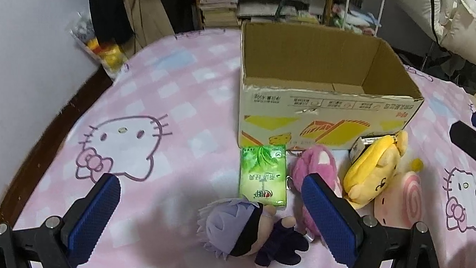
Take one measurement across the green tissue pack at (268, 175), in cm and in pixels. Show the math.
Actual size ≈ 5.2 cm
Edges: (239, 175), (286, 175)
Apparent size = 286 - 239 = 47 px
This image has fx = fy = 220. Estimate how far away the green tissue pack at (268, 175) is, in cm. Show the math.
Distance from the camera = focal length × actual size / apparent size = 220 × 5.2 / 47 = 24.3 cm
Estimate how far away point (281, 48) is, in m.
0.31
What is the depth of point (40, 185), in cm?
27.4
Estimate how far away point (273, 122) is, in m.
0.23
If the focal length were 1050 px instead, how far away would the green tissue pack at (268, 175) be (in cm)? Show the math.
Distance from the camera = focal length × actual size / apparent size = 1050 × 5.2 / 47 = 116.2 cm
